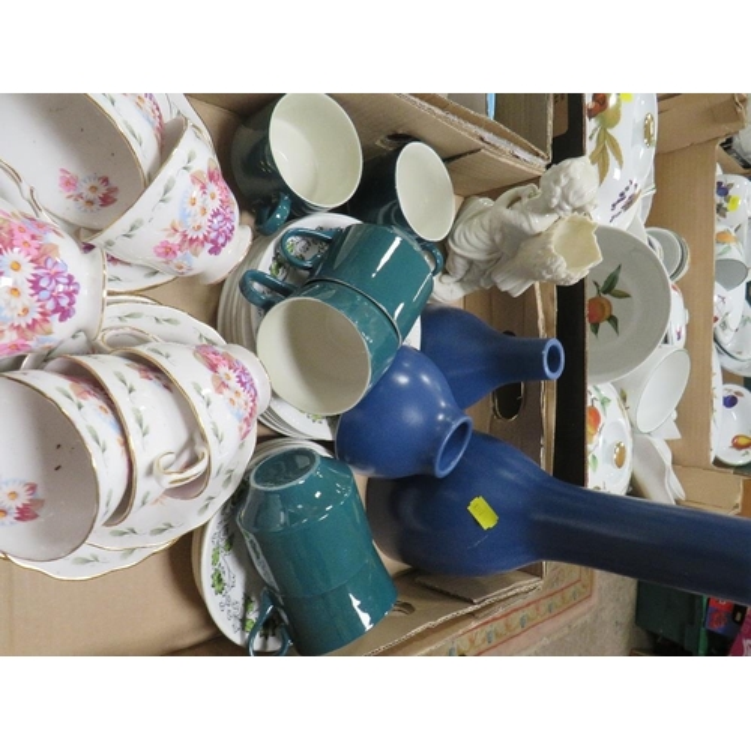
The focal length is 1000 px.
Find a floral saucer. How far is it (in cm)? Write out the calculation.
Location: (233, 559)
Opposite edges: (221, 631), (260, 443)
Apparent size = √((260 − 221)² + (631 − 443)²) = 192 px
Real size ≈ 12.4 cm
Depth = focal length × real size ÷ apparent size = 1000 × 12.4 ÷ 192 = 64.6 cm
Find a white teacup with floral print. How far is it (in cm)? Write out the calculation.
Location: (147, 430)
Opposite edges: (105, 355), (186, 499)
Apparent size = √((186 − 105)² + (499 − 355)²) = 165 px
Real size ≈ 8.7 cm
Depth = focal length × real size ÷ apparent size = 1000 × 8.7 ÷ 165 = 52.7 cm
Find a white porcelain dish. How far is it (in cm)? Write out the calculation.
Location: (625, 305)
Opposite edges: (615, 379), (631, 235)
Apparent size = √((631 − 615)² + (379 − 235)²) = 145 px
Real size ≈ 12.5 cm
Depth = focal length × real size ÷ apparent size = 1000 × 12.5 ÷ 145 = 86.2 cm
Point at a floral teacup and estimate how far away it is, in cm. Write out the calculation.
Location: (182, 215)
Opposite edges: (162, 271), (205, 138)
Apparent size = √((205 − 162)² + (271 − 138)²) = 140 px
Real size ≈ 7.7 cm
Depth = focal length × real size ÷ apparent size = 1000 × 7.7 ÷ 140 = 55.0 cm
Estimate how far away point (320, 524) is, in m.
0.60
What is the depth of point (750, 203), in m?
1.11
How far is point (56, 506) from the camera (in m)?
0.55
